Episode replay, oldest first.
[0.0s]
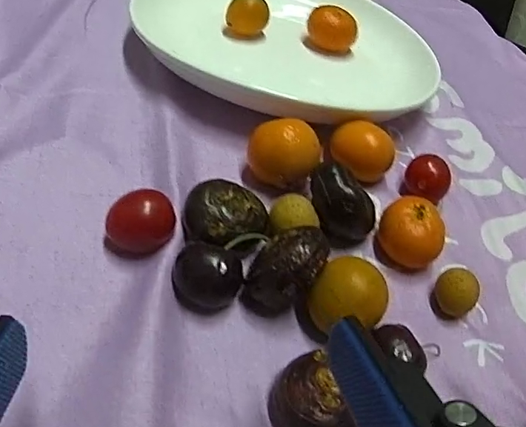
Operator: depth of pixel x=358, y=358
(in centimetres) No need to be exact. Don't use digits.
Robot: Ten centimetres
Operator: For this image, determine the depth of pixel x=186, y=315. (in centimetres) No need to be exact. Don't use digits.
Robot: Nineteen centimetres
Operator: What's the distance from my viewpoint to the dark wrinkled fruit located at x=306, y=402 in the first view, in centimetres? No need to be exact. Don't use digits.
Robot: Sixteen centimetres
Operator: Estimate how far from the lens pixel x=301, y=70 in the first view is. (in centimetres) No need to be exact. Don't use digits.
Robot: Thirty-four centimetres
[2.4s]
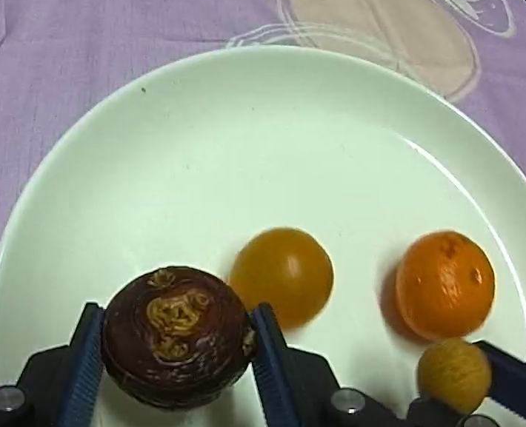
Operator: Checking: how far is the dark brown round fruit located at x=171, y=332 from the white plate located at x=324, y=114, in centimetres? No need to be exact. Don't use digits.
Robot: Fourteen centimetres
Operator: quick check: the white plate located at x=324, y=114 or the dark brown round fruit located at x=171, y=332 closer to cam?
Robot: The dark brown round fruit
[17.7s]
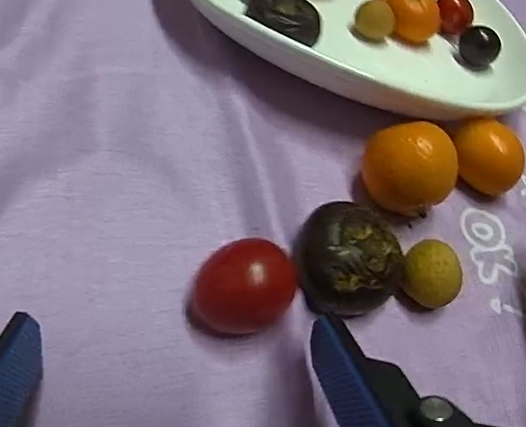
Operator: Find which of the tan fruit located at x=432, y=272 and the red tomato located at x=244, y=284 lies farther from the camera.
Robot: The tan fruit
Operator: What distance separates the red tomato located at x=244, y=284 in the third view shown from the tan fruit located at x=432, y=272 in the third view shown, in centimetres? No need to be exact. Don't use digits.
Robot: Seven centimetres
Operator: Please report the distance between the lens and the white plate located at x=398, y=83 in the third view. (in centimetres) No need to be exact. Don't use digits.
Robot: Eighteen centimetres
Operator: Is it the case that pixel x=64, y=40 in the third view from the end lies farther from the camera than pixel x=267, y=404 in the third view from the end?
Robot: Yes
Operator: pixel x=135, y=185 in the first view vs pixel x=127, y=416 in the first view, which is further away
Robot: Pixel x=135, y=185 in the first view
